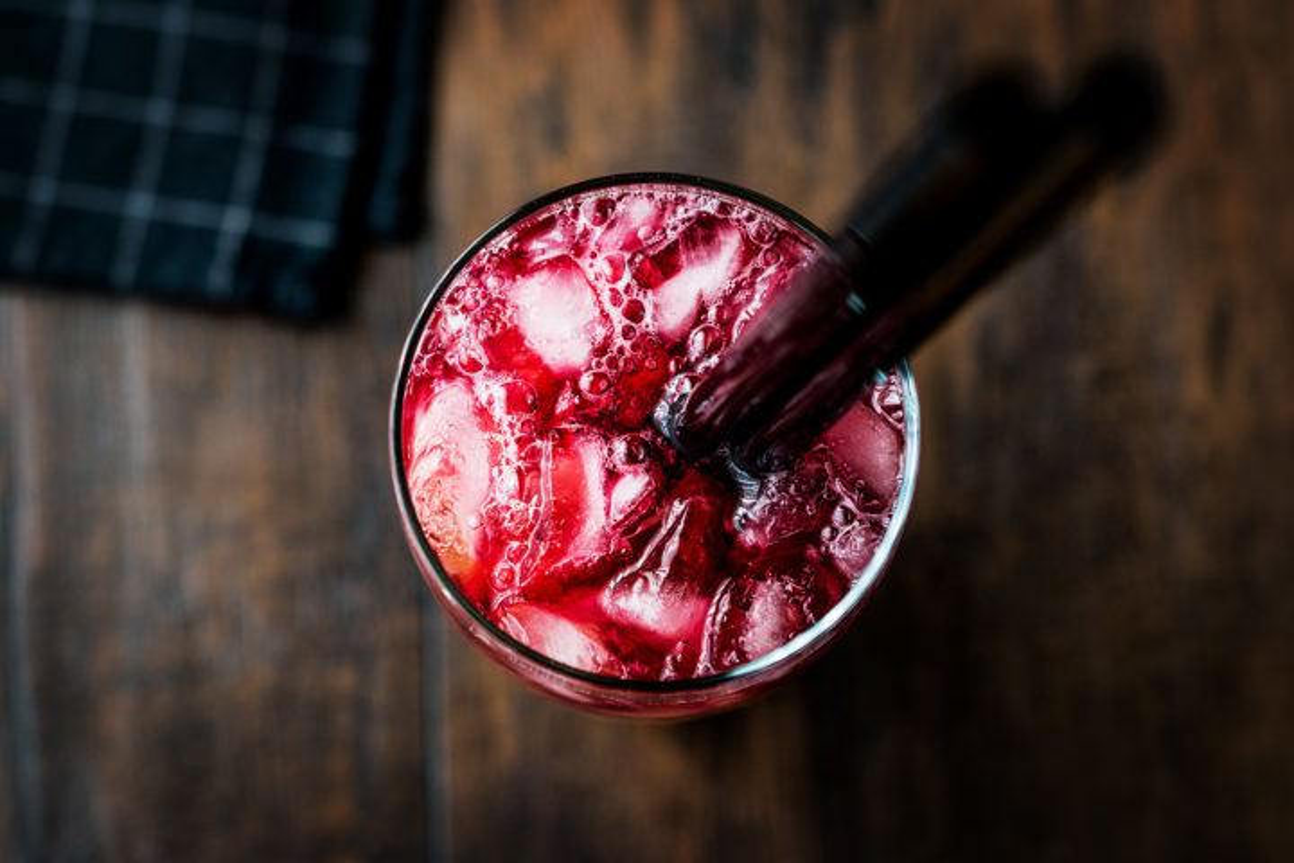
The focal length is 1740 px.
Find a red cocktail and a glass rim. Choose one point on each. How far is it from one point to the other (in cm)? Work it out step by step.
Red cocktail: pixel (597, 466), depth ≈ 27.5 cm
Glass rim: pixel (547, 660), depth ≈ 24.9 cm
Offset across the image ≈ 2.8 cm
Depth offset = 27.5 − 24.9 = 2.6 cm
Distance = √(offset across the image² + depth offset²) = √(2.8² + 2.6²) = 3.8 cm
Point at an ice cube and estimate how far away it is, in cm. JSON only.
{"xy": [450, 471], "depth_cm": 27.1}
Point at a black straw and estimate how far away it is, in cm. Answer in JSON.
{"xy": [915, 254], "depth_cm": 19.6}
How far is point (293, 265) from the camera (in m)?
0.36
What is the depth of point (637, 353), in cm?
27.7
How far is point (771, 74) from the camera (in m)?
0.36
